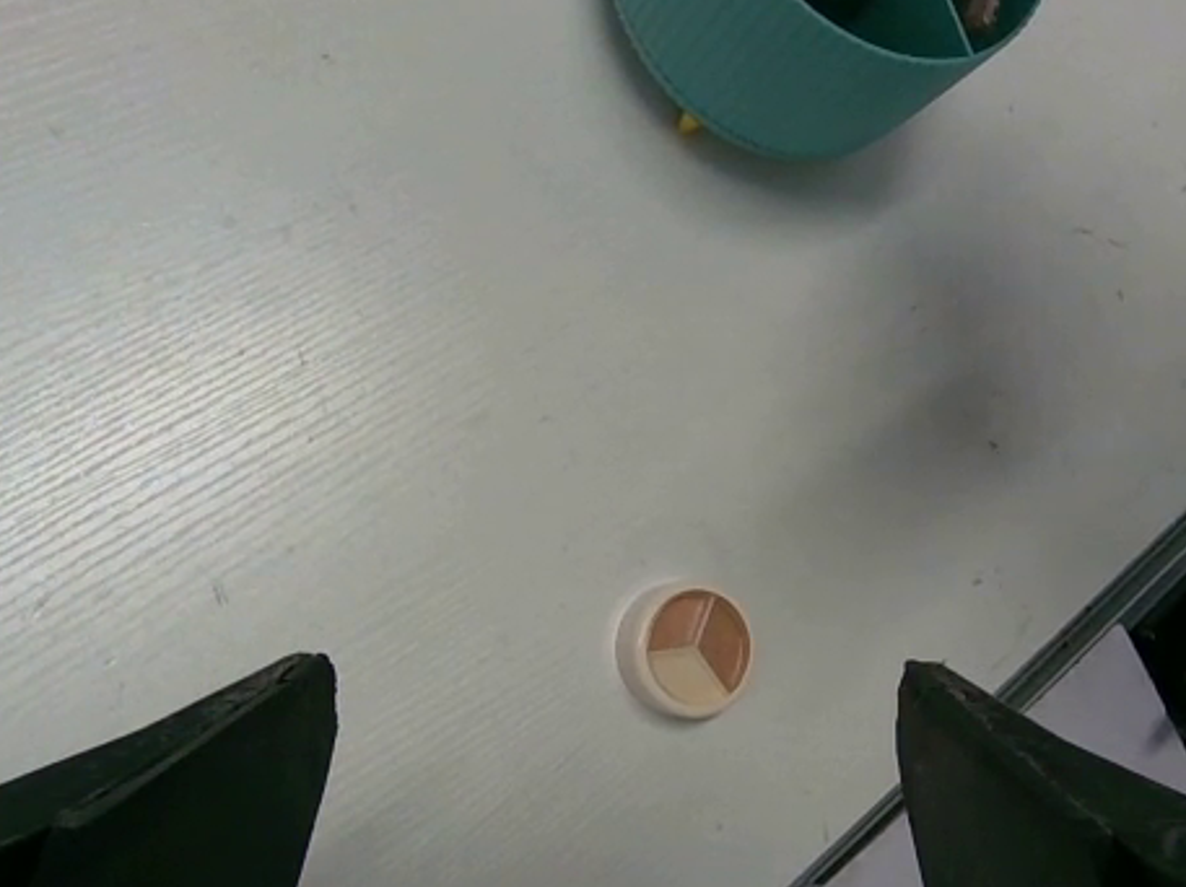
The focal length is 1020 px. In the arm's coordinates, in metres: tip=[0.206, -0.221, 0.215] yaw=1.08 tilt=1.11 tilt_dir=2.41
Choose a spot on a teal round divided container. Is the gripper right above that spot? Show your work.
Teal round divided container: at (790, 81)
Spot straight below the gripper: (368, 710)
Gap right in the image ≈ 0.117 m
Gap up in the image ≈ 0.212 m
Image right, in the arm's axes = (cos(yaw), sin(yaw)) = (cos(1.08), sin(1.08)) = (0.471, 0.882)
Image up, in the arm's axes = (-sin(yaw), cos(yaw)) = (-0.882, 0.471)
Move = gap right · image right + gap up · image up = 0.117 · (0.471, 0.882) + 0.212 · (-0.882, 0.471) = (-0.132, 0.203) m
Goal = tip + move = (0.206, -0.221) + (-0.132, 0.203) = (0.074, -0.018) m
Length of the move = √((-0.132)² + 0.203²) = 0.242 m
Lined up (within 0.02 m)? 0.242 ≥ 0.02, so no
